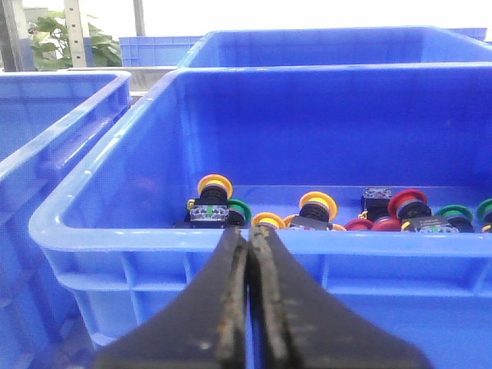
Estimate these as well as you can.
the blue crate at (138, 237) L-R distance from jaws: left 2in
